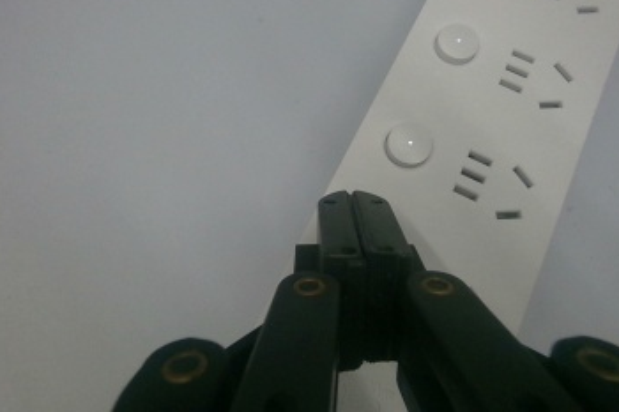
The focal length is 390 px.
narrower than 3 centimetres, the round button at [409, 145]? Write 1 for yes and 0 for no. -> 1
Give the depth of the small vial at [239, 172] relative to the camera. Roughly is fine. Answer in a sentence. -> I'd need a view that shows the small vial, and this one doesn't.
